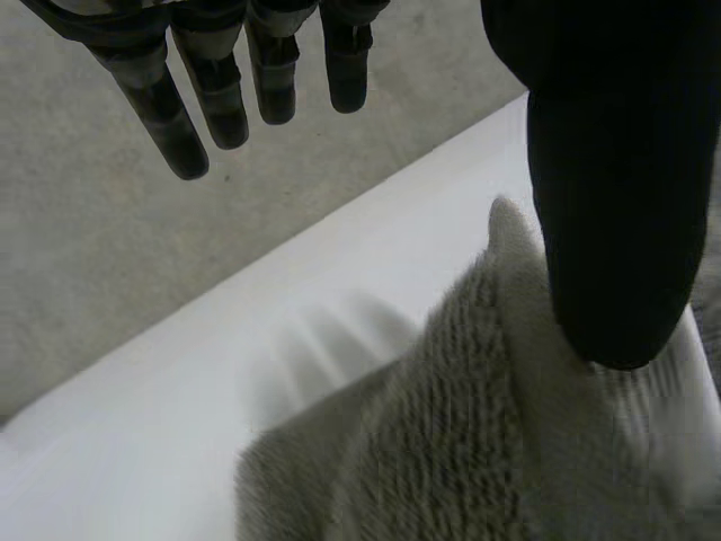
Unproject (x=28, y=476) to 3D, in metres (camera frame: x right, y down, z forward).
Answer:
(-0.239, 0.145, 0.315)

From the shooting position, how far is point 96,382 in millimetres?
428

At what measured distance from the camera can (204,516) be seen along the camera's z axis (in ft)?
0.610

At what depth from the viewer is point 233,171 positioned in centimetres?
51.1

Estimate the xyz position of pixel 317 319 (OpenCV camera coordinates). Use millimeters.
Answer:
(-31, 32, 310)

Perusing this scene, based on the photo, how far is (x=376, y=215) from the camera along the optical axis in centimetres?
45.9

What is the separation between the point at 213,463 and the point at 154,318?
34.3cm

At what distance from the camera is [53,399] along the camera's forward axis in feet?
1.493

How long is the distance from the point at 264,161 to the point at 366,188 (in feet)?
0.439

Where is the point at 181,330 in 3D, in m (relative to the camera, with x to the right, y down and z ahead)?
(-0.179, 0.056, 0.439)

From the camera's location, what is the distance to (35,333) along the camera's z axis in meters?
0.474

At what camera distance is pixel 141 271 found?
49.8 centimetres

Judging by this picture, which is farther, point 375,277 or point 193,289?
point 193,289

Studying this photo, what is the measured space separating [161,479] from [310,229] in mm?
360

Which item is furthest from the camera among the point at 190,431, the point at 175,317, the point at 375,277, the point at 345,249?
the point at 175,317

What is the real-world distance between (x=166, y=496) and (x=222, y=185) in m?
0.370

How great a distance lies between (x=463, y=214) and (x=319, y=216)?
24.9 cm

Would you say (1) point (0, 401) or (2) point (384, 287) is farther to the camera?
(1) point (0, 401)

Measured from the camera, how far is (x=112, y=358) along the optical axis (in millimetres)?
479

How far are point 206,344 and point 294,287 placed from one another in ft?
0.287

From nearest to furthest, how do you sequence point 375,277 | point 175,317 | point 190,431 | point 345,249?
point 190,431, point 375,277, point 345,249, point 175,317

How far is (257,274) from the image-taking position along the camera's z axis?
483 millimetres

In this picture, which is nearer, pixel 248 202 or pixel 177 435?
pixel 177 435
